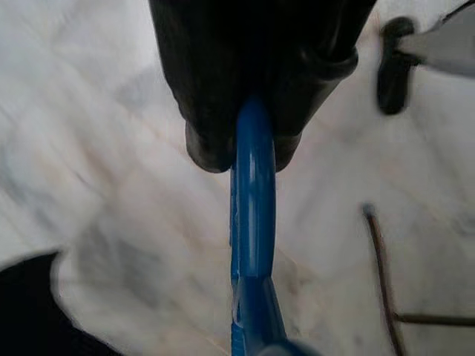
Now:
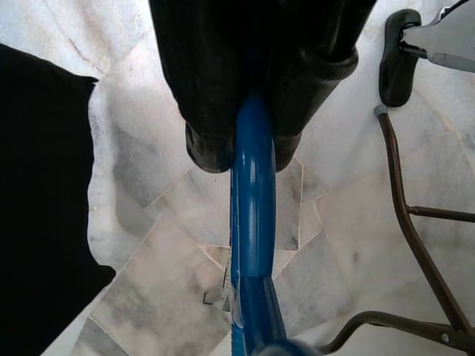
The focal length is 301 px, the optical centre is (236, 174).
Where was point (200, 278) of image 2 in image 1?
hidden
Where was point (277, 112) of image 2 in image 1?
on the gripper
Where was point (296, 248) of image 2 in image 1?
hidden
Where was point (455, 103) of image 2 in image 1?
out of view
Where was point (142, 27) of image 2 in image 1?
out of view
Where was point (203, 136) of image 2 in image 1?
on the gripper
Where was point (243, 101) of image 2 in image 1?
on the gripper
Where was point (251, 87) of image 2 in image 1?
on the gripper
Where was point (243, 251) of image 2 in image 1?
on the gripper
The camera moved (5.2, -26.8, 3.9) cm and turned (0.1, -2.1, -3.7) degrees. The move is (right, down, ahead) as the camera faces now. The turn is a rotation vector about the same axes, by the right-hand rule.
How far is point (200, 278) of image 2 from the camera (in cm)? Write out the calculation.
Same point in image 1: hidden, so can't triangulate
Estimated depth ≈ 67.3 cm
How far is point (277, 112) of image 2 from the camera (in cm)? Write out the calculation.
Same point in image 1: it moves with the camera, so can't triangulate
Estimated depth ≈ 7.1 cm
